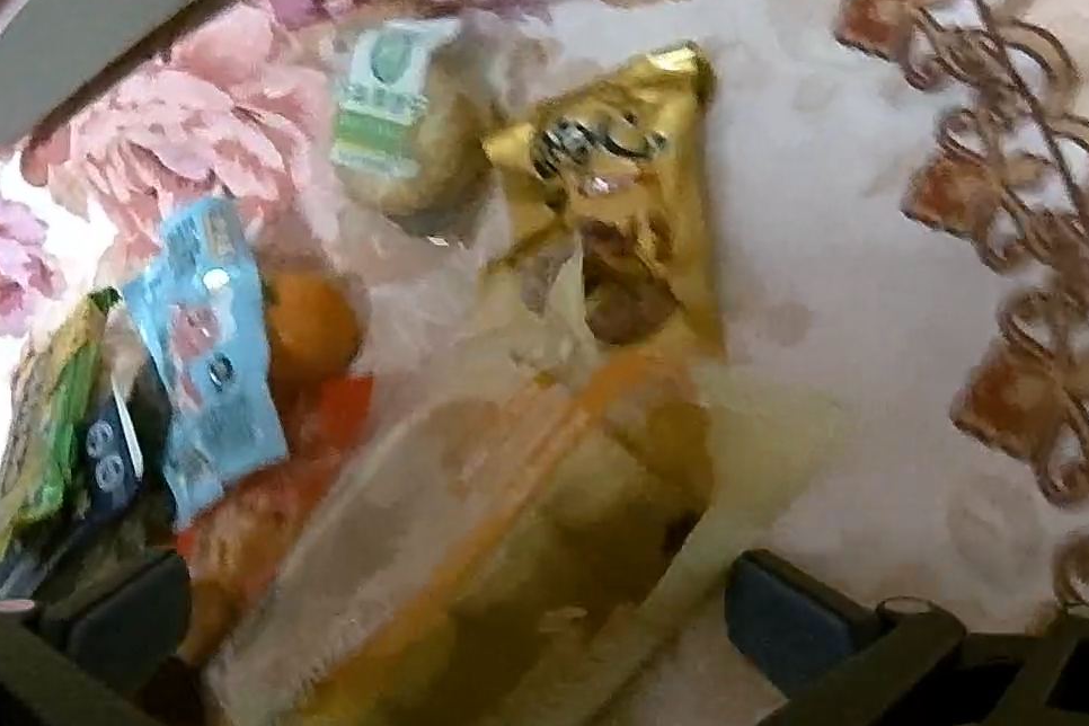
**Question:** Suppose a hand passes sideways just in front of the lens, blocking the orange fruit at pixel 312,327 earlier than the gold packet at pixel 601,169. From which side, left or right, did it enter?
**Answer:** left

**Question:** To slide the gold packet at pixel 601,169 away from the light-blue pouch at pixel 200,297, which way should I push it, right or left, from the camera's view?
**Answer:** right

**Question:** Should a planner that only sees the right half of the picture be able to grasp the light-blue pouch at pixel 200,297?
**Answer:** no

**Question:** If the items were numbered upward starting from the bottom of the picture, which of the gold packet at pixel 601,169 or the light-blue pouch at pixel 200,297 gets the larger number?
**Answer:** the gold packet

